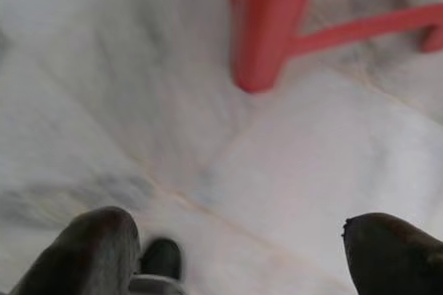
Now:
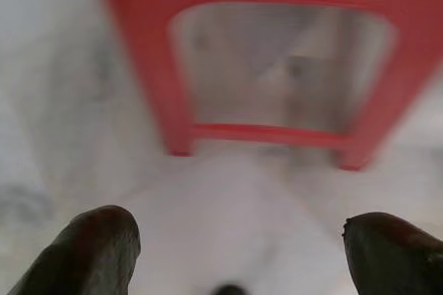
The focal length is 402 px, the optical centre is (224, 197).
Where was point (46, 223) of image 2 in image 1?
[147, 204]
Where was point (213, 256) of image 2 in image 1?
[325, 182]
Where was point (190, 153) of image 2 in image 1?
[272, 84]
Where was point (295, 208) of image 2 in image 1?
[391, 107]
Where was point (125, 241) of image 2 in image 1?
on the gripper
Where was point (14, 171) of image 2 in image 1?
[95, 162]
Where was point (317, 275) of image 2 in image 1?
[434, 167]
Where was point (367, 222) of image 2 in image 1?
on the gripper
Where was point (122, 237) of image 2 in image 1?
on the gripper
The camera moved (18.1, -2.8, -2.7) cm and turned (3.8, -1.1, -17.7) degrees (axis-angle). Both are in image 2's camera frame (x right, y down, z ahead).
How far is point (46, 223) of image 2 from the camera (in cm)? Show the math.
Match in image 1: (147, 204)
Lens distortion: small
Corrected for the turn = (147, 204) rotated by (-3.8, 1.1, 17.7) degrees = (152, 208)
Parallax in x = 152 - 46 = 106 px
Pixels from centre = 152 - 224 = -72 px
Depth = (focal length × move right - pixels from centre × move ahead) / parallax = (402 × 18.1 - (-72) × (-2.7)) / 106 = (7276.2 - 194.4) / 106 = 7081.8 / 106 = 66.8 cm
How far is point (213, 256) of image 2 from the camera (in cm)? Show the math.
Match in image 1: (325, 182)
Lens distortion: small
Corrected for the turn = (325, 182) rotated by (-3.8, 1.1, 17.7) degrees = (329, 241)
Parallax in x = 329 - 213 = 116 px
Pixels from centre = 329 - 224 = 105 px
Depth = (focal length × move right - pixels from centre × move ahead) / parallax = (402 × 18.1 - 105 × (-2.7)) / 116 = (7276.2 - (-283.5)) / 116 = 7559.7 / 116 = 65.2 cm
